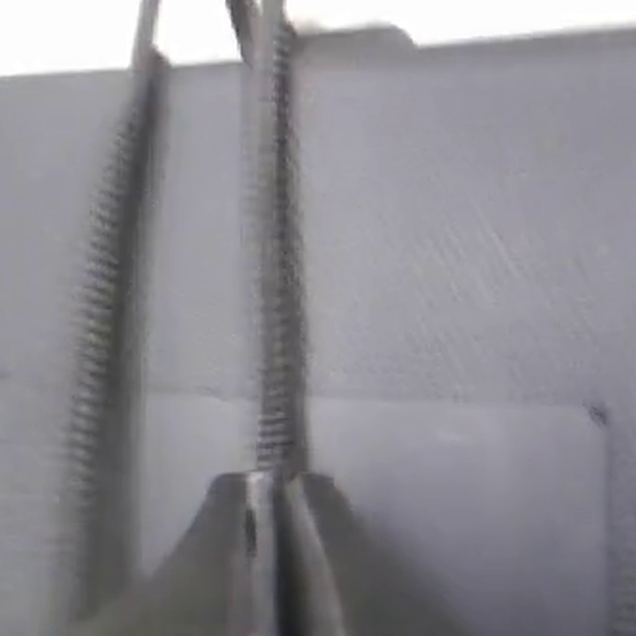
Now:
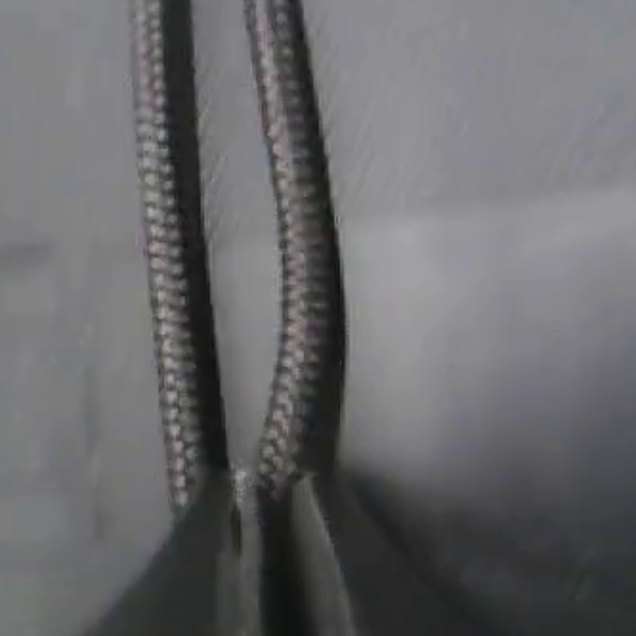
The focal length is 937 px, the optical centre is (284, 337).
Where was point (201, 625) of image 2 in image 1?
on the gripper
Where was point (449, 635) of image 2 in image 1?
on the gripper
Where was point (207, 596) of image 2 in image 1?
on the gripper
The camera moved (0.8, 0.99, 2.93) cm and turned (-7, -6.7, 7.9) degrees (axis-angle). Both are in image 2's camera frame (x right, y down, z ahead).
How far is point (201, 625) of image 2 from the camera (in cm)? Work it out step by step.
Same point in image 1: it moves with the camera, so can't triangulate
Depth ≈ 7.8 cm
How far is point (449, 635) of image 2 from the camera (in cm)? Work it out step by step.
Same point in image 1: it moves with the camera, so can't triangulate
Depth ≈ 7.9 cm
